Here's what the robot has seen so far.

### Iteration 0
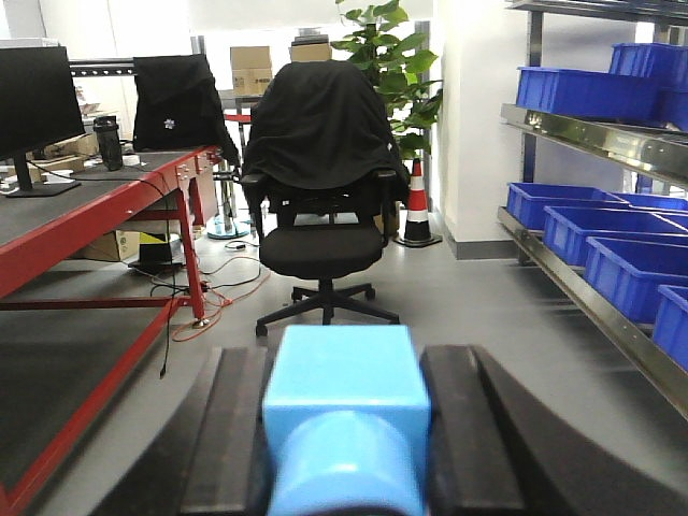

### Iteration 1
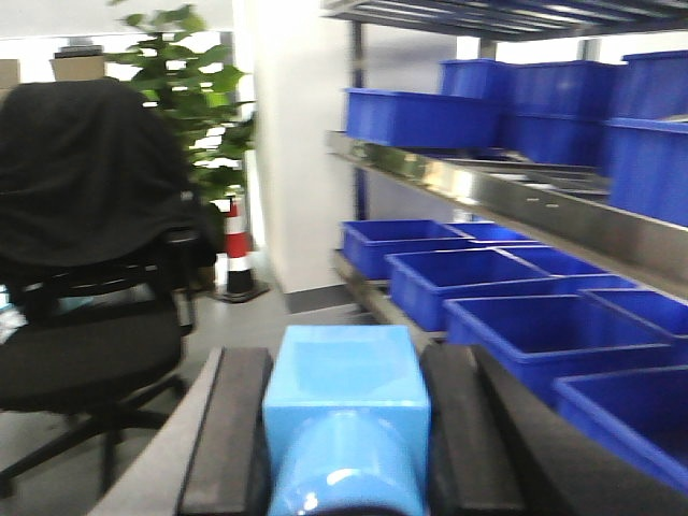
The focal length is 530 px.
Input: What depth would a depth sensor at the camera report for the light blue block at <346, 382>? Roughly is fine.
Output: ~0.1 meters
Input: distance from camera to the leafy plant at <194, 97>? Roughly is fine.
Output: ~2.4 meters
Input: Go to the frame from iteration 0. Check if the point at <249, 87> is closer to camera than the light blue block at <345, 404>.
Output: No
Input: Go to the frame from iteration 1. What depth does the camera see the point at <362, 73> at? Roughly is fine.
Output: ~2.2 meters
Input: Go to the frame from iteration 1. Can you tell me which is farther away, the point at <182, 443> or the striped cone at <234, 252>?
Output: The striped cone at <234, 252>
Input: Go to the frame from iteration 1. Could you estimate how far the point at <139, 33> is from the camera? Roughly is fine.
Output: ~2.7 meters
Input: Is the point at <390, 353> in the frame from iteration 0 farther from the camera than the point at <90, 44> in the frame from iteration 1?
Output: No
